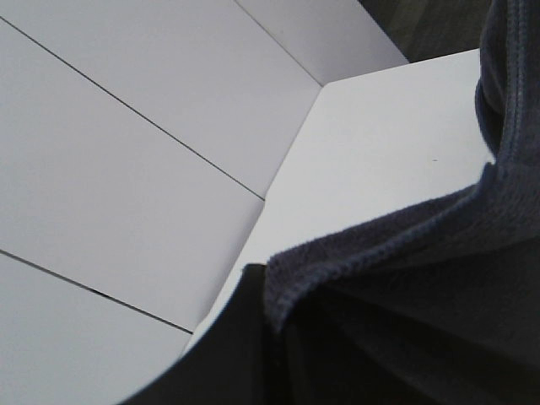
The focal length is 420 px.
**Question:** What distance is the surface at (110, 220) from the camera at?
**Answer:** Roughly 883 mm.

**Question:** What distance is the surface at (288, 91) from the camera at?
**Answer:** Roughly 1167 mm.

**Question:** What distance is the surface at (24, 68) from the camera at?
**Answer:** Roughly 790 mm.

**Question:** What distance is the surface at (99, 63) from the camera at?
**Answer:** Roughly 856 mm.

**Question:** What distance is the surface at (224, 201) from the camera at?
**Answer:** Roughly 1063 mm.

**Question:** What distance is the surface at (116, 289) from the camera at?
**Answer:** Roughly 902 mm.

